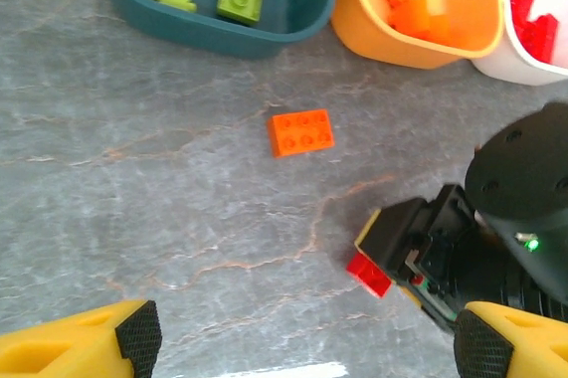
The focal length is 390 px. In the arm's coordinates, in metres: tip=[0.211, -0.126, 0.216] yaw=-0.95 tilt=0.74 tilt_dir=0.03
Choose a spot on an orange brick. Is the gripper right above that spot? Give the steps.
Orange brick: at (303, 131)
Spot straight below the gripper: (180, 262)
Offset right in the image ≈ 0.089 m
Offset up in the image ≈ 0.101 m
Image right, in the arm's axes = (cos(yaw), sin(yaw)) = (cos(-0.95), sin(-0.95)) = (0.582, -0.813)
Image up, in the arm's axes = (-sin(yaw), cos(yaw)) = (0.813, 0.582)
Move = offset right * image right + offset up * image up = 0.089 * (0.582, -0.813) + 0.101 * (0.813, 0.582) = (0.134, -0.014) m
New position = tip + move = (0.211, -0.126) + (0.134, -0.014) = (0.345, -0.140) m
Distance to move = sqrt(0.134^2 + (-0.014)^2) = 0.135 m
Lined up (within 0.02 m)? 0.135 >= 0.02, so no
